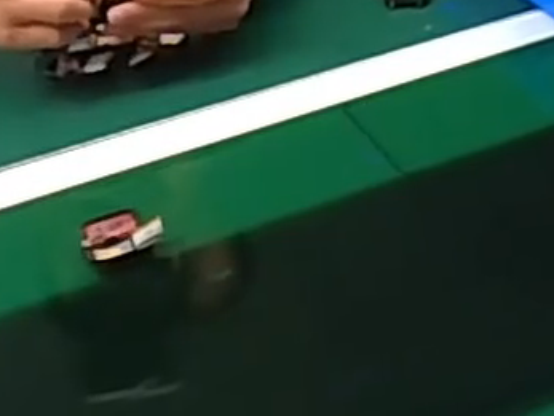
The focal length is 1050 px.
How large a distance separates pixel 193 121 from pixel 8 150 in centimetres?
15.8

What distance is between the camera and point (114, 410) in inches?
48.02

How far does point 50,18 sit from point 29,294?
0.20 m

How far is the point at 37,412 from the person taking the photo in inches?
45.41

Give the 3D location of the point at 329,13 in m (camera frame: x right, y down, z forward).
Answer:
(0.044, -0.161, 0.865)

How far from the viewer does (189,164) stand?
726 millimetres

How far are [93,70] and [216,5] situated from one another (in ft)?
0.34

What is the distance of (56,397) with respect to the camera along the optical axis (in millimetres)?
1171

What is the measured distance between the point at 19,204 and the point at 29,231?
21 mm

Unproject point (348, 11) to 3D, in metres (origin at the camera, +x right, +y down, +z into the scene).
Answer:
(0.059, -0.162, 0.862)

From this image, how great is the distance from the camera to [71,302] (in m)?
1.17

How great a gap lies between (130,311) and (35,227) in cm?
56.2

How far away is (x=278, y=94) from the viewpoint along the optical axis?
0.76 meters

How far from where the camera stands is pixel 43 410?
1.16m

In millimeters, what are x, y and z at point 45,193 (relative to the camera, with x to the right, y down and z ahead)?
(-147, -10, 697)

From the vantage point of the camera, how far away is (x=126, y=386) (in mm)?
1229

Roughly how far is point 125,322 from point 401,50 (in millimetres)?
579

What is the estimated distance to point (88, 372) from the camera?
119.8 centimetres
